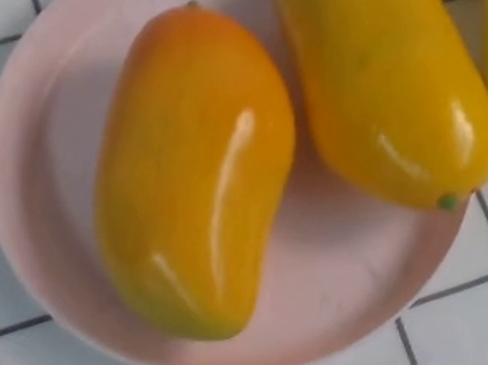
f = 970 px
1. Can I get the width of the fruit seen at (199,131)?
Just about 6.1 cm.
